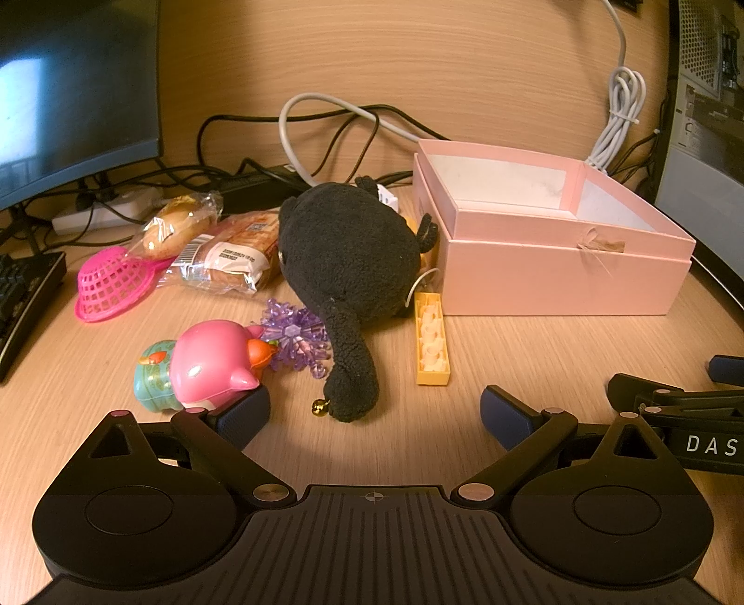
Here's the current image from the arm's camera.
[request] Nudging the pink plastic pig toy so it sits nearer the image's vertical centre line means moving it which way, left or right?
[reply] right
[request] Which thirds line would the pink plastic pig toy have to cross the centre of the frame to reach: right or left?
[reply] right
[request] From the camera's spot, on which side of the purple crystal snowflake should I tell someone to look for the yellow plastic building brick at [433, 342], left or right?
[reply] right
